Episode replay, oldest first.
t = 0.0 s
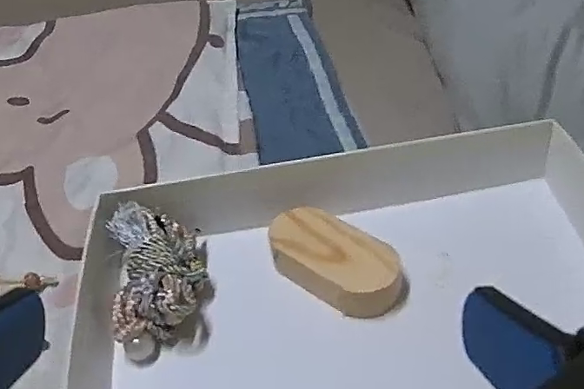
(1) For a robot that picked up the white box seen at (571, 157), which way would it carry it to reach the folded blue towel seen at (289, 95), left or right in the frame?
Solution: Left.
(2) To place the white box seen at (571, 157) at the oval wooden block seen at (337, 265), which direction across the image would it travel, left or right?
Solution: Left.
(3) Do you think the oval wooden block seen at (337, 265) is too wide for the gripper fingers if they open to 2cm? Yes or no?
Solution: Yes.
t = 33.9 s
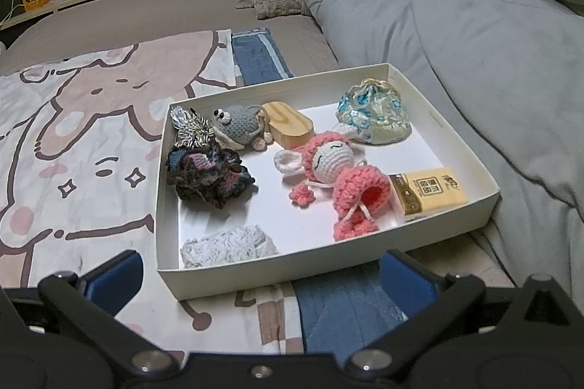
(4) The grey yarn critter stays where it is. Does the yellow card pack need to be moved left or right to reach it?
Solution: Left.
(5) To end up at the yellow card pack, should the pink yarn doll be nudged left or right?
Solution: Right.
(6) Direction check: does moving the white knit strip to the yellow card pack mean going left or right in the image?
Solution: Right.
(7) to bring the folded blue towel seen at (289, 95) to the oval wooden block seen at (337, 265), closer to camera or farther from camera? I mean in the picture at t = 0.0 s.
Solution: Closer.
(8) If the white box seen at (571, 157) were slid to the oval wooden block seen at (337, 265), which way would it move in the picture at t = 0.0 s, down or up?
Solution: Down.
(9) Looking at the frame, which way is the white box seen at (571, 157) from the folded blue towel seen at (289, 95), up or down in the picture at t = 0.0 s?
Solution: Down.
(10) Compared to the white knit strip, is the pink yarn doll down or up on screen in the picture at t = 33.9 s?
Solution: Up.
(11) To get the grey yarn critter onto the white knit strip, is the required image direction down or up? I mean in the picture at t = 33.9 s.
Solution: Down.
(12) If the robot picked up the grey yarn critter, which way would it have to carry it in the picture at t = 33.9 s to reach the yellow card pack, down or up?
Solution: Down.
